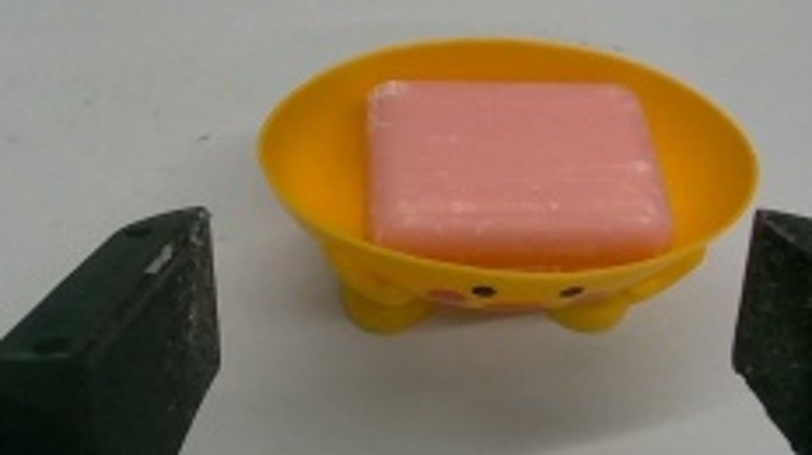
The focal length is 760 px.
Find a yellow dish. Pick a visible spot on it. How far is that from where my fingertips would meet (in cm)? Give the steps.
Where the fingertips would meet: at (475, 257), depth ≈ 11.2 cm
Yellow dish: at (309, 145), depth ≈ 20.2 cm
Forward = object depth - fingertip depth = 20.2 - 11.2 = 9.0 cm
Right of the fingertips ≈ -3.5 cm
Down from the fingertips ≈ -2.5 cm
Straight-line distance = sqrt(forward^2 + right^2 + down^2) = sqrt(9.0^2 + (-3.5)^2 + (-2.5)^2) = 10.0 cm
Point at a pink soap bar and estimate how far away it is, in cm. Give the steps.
Pixel: (516, 176)
Edge pixels: (372, 175), (659, 175)
Apparent size = 659 - 372 = 287 px
Physical size ≈ 7.2 cm
Depth = focal length * physical size / apparent size = 760 * 7.2 / 287 = 19.1 cm
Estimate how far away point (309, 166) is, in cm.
20.2
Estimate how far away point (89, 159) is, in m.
0.248
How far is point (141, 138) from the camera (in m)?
0.254
